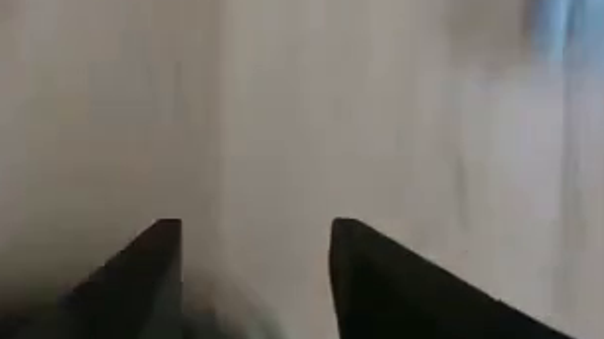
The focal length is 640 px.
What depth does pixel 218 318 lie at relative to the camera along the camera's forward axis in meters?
0.153

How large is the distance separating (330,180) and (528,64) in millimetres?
66

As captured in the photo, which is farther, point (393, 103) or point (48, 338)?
point (393, 103)

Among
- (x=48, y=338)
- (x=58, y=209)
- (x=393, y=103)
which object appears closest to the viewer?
(x=48, y=338)

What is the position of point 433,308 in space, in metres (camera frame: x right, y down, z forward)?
(0.014, 0.016, 0.077)

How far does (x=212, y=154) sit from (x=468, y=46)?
0.075 meters

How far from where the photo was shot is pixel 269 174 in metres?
0.155

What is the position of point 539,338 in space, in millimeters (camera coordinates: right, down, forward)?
(24, 17, 72)

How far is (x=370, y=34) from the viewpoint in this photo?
0.162m

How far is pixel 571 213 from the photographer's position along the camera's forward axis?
19.6cm

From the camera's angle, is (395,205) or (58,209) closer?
(58,209)

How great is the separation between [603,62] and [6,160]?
16.3cm

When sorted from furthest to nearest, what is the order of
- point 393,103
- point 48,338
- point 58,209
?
point 393,103 > point 58,209 > point 48,338

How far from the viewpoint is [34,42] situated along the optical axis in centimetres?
12.8

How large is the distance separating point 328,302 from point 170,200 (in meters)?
0.049

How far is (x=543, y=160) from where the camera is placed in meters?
0.189

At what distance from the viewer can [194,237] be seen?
0.488 feet

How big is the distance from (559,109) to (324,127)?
7.2cm

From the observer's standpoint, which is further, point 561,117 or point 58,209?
point 561,117

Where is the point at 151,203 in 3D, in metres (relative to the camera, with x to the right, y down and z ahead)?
(-0.035, 0.008, 0.143)

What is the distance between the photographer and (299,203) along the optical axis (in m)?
0.159

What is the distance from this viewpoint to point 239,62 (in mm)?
148
